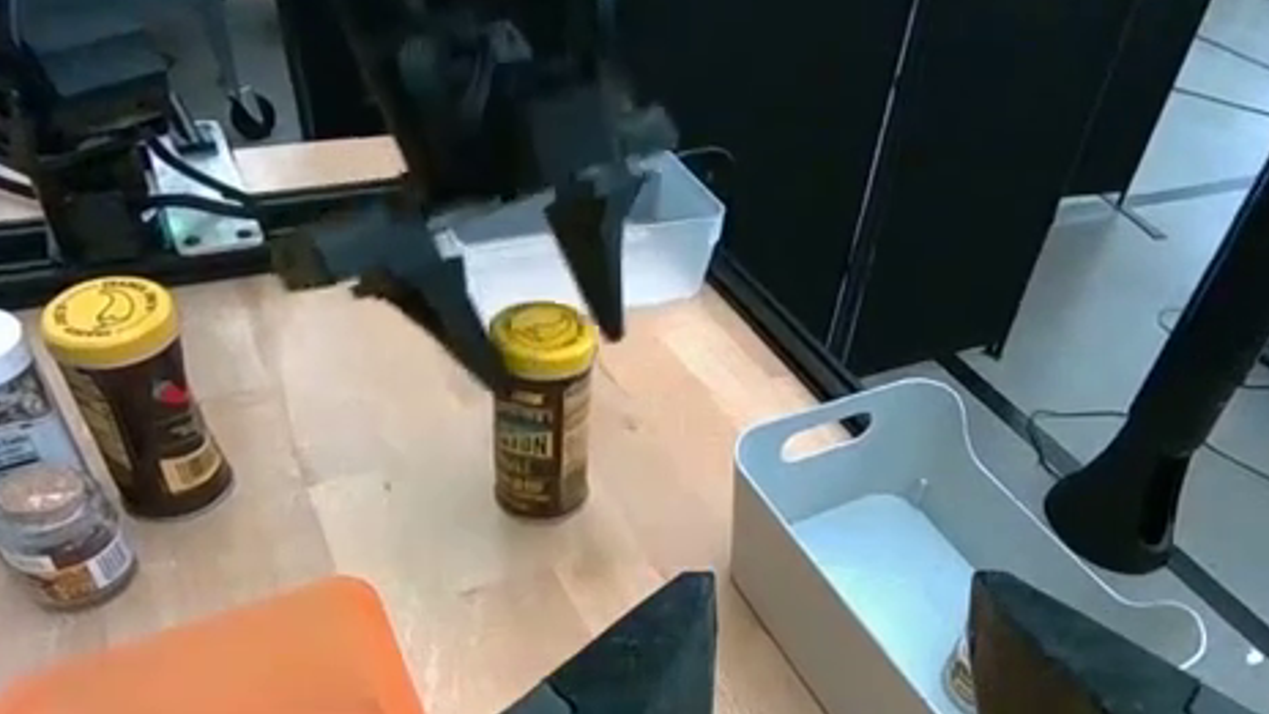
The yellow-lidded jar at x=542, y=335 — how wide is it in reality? about 4.1 cm
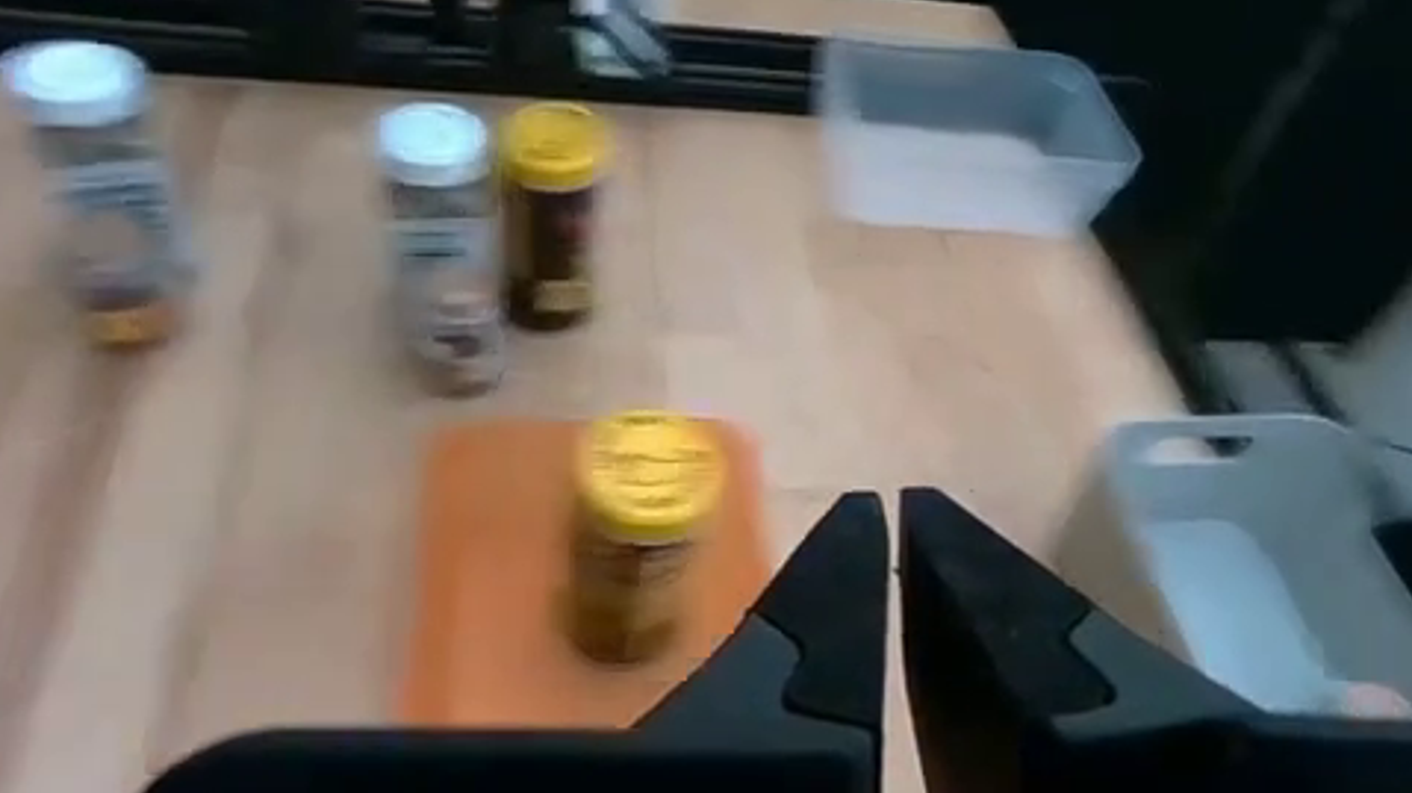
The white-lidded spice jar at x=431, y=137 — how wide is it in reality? about 4.4 cm
